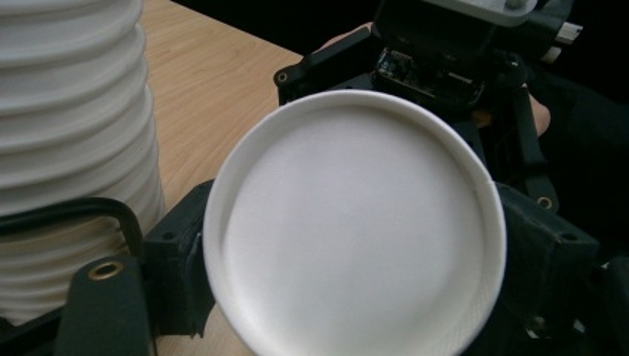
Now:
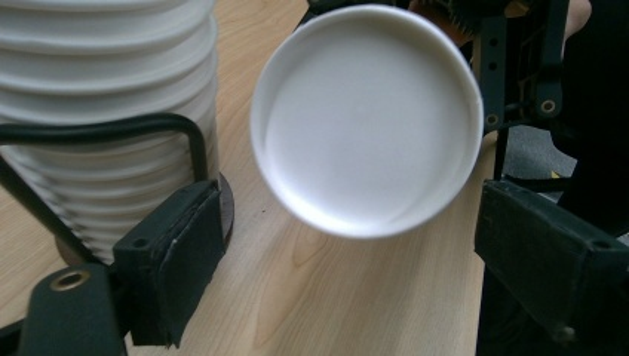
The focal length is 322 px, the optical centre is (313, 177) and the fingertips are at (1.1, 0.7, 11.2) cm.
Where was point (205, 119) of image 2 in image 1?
[141, 194]
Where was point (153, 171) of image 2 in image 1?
[77, 253]
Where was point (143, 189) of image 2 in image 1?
[62, 271]
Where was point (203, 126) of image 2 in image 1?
[140, 202]
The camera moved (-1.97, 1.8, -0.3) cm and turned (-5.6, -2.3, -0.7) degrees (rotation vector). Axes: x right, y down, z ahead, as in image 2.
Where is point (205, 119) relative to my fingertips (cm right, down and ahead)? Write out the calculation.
Same point in image 1: (141, 194)
Lens distortion: small
Corrected for the turn = (141, 194) rotated by (5.6, 2.3, 0.7) degrees = (157, 160)
Parallax in x = 157 - 205 = -48 px
Pixels from centre = 157 - 313 = -156 px
Depth = (focal length * move right - pixels from centre * move ahead) / parallax = (322 * (-1.97) - (-156) * (-0.3)) / (-48) = (-634.34 - 46.8) / (-48) = -681.14 / (-48) = 14.2 cm
Right of the camera = (x - centre x) * depth / focal length = (205 - 313) * 14.2 / 322 = -4.8 cm
Down from the camera = (y - centre y) * depth / focal length = (119 - 177) * 14.2 / 322 = -2.6 cm
From the fingertips = (right, down, depth) - fingertips = (-4.8, -2.6, 14.2) - (1.1, 0.7, 11.2) = (-5.9, -3.3, 3.0) cm
Is that point where the fingertips would close? no
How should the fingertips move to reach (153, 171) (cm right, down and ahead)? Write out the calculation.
Same point in image 1: (77, 253)
Lens distortion: small
Corrected for the turn = (77, 253) rotated by (5.6, 2.3, 0.7) degrees = (99, 216)
Parallax in x = 99 - 153 = -54 px
Pixels from centre = 99 - 313 = -214 px
Depth = (focal length * move right - pixels from centre * move ahead) / parallax = (322 * (-1.97) - (-214) * (-0.3)) / (-54) = (-634.34 - 64.2) / (-54) = -698.54 / (-54) = 12.9 cm
Right of the camera = (x - centre x) * depth / focal length = (153 - 313) * 12.9 / 322 = -6.4 cm
Down from the camera = (y - centre y) * depth / focal length = (171 - 177) * 12.9 / 322 = -0.2 cm
From the fingertips = (right, down, depth) - fingertips = (-6.4, -0.2, 12.9) - (1.1, 0.7, 11.2) = (-7.5, -0.9, 1.7) cm
Is that point where the fingertips would close? no
